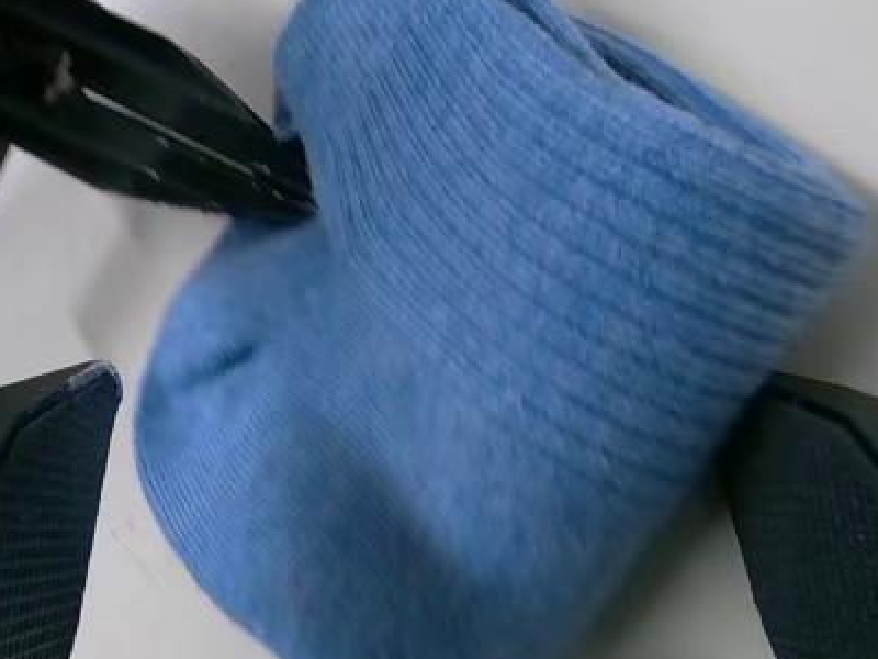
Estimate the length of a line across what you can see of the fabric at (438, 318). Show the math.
Physical size: about 9.1 cm
Opposite edges: (223, 609), (640, 48)
Apparent size = sqrt((640 - 223)^2 + (609 - 48)^2) = 699 px
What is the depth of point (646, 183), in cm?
7.9
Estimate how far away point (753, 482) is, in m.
0.09
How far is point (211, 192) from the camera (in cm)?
15.9
